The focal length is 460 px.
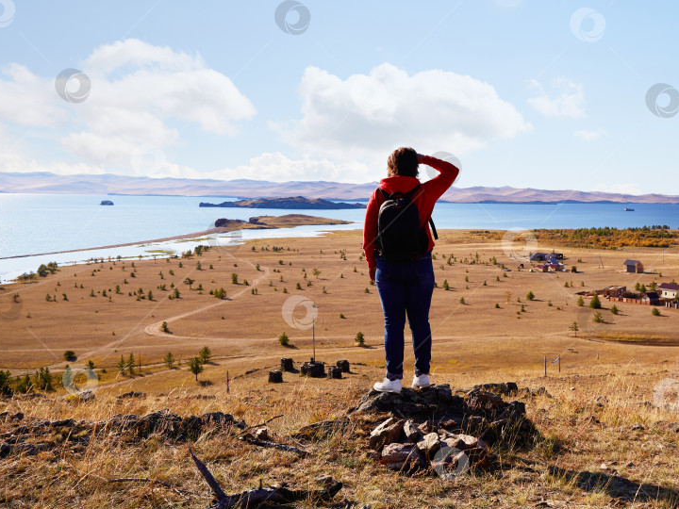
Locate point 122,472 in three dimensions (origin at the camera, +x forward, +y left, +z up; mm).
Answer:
(3847, 1807, -1820)

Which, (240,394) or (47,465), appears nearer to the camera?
(47,465)

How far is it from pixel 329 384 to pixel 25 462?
18491mm

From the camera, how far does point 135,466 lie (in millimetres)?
3972

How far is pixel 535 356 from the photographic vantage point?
97.2 ft

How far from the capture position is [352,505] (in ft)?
11.4

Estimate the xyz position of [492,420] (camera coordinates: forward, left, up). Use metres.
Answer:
(5.16, -1.76, -1.91)

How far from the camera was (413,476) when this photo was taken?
3926mm

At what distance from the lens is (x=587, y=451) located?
4750 millimetres

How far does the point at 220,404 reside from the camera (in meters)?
8.05

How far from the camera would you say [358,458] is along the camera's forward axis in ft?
14.2

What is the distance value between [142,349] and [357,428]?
108 ft

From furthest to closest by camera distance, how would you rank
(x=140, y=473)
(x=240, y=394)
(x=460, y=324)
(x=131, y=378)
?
1. (x=460, y=324)
2. (x=131, y=378)
3. (x=240, y=394)
4. (x=140, y=473)

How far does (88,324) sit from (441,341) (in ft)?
104

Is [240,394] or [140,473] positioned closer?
[140,473]

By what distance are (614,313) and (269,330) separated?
105 feet

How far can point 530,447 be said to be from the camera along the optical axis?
4.78 metres

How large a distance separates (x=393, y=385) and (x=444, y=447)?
126 centimetres

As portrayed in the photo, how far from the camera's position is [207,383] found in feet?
83.0

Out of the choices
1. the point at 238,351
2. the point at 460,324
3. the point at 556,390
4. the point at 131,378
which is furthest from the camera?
the point at 460,324

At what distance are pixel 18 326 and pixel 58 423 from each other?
44.9m

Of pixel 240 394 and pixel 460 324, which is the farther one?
pixel 460 324

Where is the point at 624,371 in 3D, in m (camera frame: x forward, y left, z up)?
(21.66, -13.85, -5.71)
